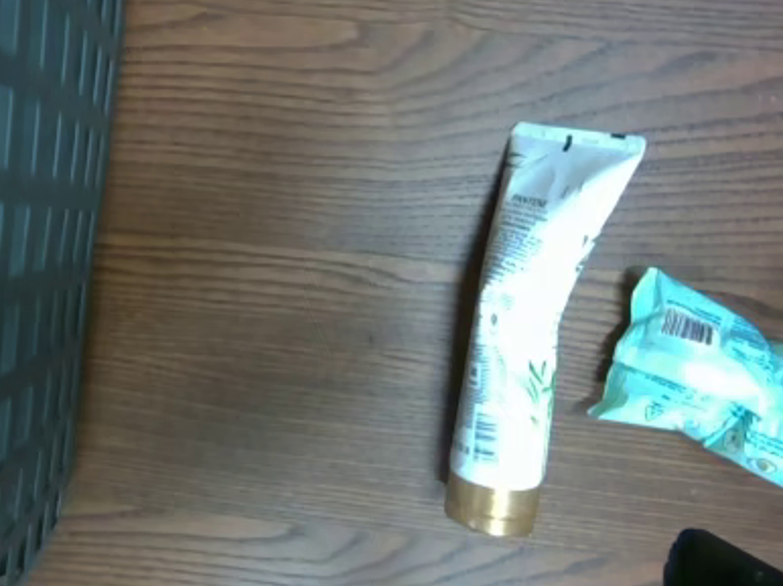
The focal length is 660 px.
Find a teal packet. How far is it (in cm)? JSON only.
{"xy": [717, 384], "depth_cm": 32.2}
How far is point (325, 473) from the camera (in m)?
0.39
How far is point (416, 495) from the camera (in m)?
0.38
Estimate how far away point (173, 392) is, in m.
0.38
